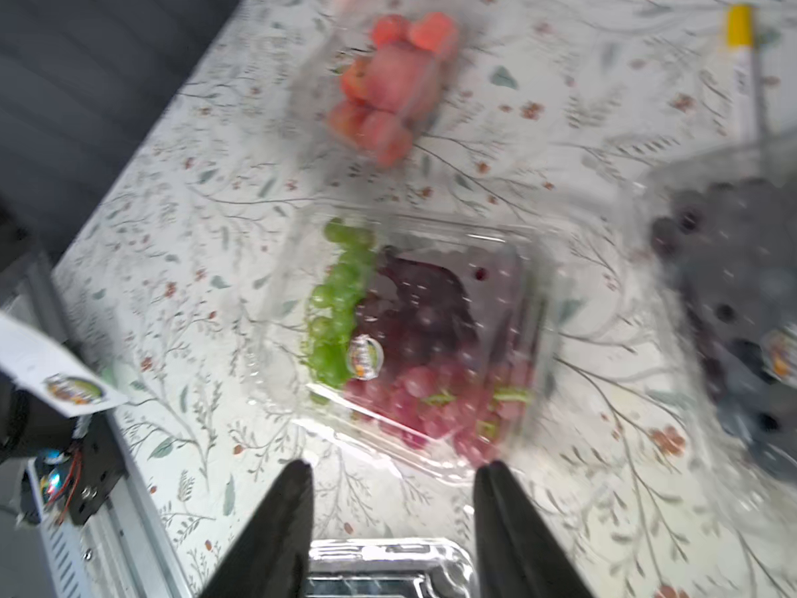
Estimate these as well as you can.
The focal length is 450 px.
**How much should the end effector move right or left, up or down, and forward or back to get to the strawberry box at column 394, row 83, in cm? Format: JSON Positive means right and down and forward.**
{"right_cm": -0.9, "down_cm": -2.3, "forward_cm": 33.8}

